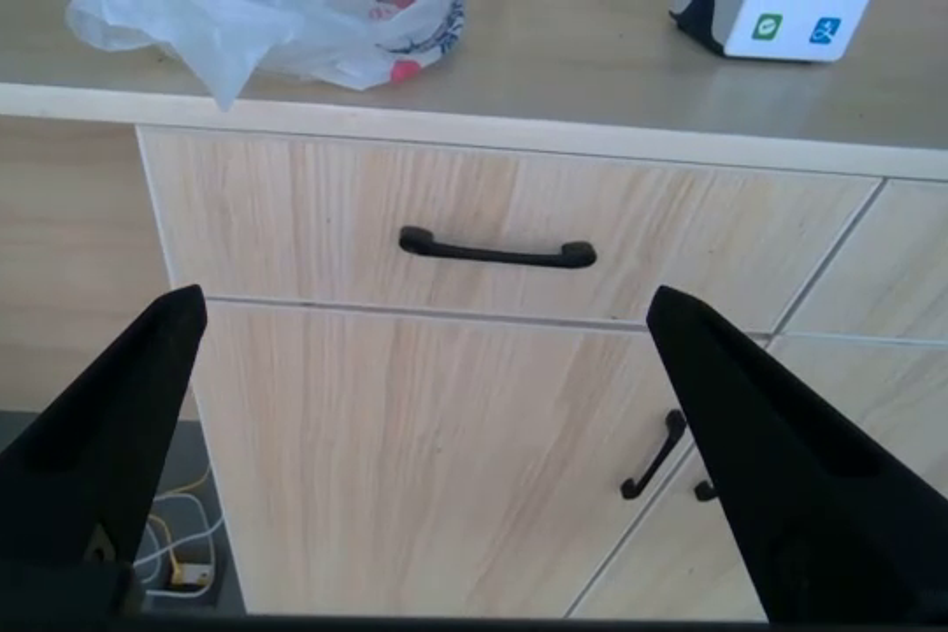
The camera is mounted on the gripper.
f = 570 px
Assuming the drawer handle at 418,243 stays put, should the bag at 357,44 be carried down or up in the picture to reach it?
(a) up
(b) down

b

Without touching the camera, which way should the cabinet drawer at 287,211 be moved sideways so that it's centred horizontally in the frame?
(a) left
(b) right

b

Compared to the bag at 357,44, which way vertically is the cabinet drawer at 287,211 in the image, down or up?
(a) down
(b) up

a

